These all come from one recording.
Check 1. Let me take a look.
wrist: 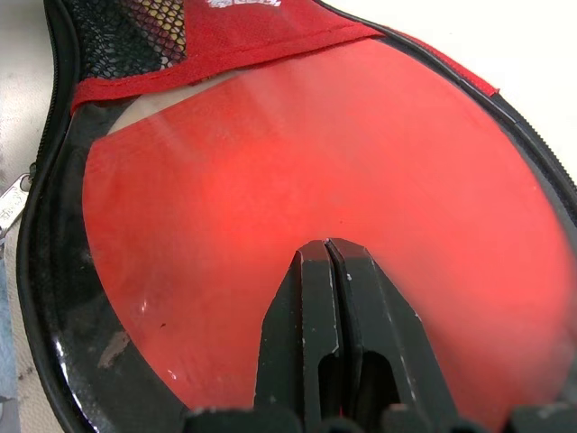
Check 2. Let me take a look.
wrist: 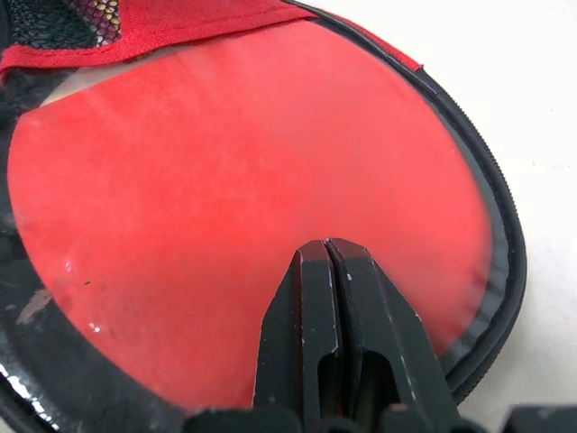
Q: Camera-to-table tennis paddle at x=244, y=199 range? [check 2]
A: 11.2 centimeters
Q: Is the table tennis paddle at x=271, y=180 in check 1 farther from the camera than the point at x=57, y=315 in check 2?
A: Yep
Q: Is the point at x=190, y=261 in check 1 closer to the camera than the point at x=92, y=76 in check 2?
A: Yep
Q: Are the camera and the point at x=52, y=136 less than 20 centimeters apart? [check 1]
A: Yep
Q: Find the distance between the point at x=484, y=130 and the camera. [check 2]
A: 13.6 centimeters
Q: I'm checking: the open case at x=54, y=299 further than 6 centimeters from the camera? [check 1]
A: Yep
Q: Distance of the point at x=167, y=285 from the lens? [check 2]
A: 9.8 centimeters
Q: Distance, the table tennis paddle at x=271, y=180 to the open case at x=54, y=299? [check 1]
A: 6.9 centimeters
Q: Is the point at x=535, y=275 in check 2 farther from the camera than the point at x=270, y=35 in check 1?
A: Nope
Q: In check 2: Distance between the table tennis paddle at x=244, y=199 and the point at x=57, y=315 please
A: 5.9 centimeters
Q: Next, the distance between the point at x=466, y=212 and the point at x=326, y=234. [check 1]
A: 4.3 centimeters
